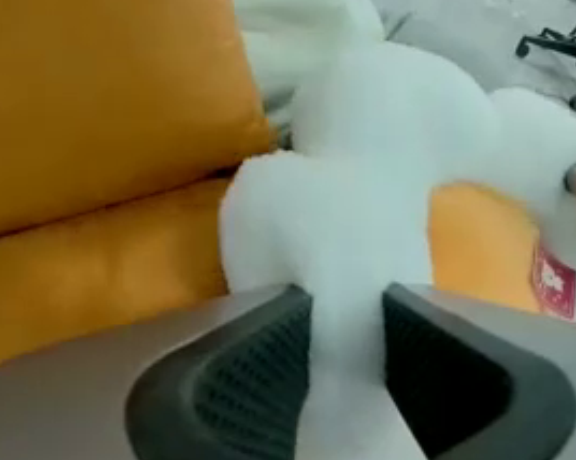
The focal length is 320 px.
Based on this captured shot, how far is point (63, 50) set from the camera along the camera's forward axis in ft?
0.411

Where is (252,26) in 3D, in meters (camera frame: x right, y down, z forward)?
(-0.033, -0.154, 0.220)

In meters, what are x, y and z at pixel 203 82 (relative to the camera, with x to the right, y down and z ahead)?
(-0.047, -0.074, 0.157)

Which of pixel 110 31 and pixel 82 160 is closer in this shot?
pixel 110 31

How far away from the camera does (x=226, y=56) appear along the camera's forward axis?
15.9 cm

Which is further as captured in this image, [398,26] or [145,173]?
[398,26]

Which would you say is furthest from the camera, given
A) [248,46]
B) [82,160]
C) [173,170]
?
[248,46]

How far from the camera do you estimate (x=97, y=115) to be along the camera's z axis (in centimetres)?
14.6

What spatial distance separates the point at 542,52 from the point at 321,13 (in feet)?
5.473

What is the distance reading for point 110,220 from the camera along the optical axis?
0.182 m

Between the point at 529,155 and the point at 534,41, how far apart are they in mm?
1407

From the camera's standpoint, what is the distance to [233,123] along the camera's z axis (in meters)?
0.178

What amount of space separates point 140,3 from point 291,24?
13.4 cm

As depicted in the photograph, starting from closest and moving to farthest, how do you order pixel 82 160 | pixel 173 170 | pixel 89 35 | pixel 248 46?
pixel 89 35
pixel 82 160
pixel 173 170
pixel 248 46

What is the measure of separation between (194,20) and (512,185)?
216 millimetres

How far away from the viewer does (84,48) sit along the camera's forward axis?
0.418 ft

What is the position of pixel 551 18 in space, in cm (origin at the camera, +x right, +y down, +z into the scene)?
(186.6, -138.7, 148.6)

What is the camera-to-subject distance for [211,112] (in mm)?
169

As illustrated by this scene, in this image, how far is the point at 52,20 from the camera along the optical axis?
0.117 meters

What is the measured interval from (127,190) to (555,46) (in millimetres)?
1638

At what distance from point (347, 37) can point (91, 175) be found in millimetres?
211

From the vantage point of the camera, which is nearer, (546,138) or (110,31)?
(110,31)

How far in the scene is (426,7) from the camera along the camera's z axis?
1.163m
